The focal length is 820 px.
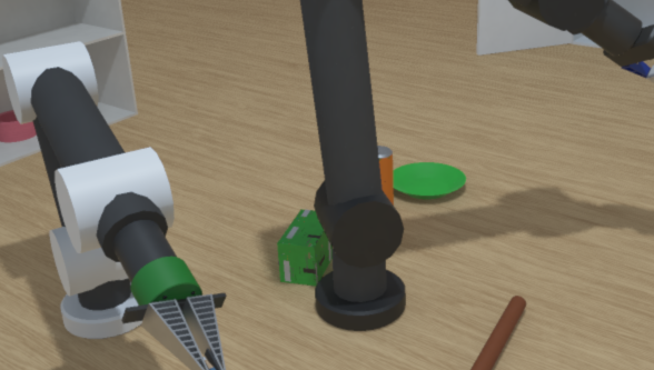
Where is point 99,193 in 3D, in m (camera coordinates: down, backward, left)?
(0.010, -0.951, 0.263)

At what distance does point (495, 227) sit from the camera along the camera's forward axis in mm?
1515

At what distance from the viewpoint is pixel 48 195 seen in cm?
173.5

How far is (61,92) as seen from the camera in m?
1.145

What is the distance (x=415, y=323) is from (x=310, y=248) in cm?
21.0

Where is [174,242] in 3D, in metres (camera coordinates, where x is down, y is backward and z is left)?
(0.107, -1.521, 0.283)

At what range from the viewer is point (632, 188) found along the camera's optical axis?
1.632 metres

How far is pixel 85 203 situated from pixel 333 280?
0.486 m

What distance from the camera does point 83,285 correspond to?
4.016 feet

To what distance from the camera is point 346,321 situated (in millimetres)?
1237

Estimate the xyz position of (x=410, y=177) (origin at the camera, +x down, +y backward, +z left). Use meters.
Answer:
(-0.016, -1.711, -0.175)

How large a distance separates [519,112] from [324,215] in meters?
0.980

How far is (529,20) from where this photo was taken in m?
2.485

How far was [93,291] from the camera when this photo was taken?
1.253 meters

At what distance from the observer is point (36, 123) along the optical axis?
1.231 meters

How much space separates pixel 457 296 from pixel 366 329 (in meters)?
0.174
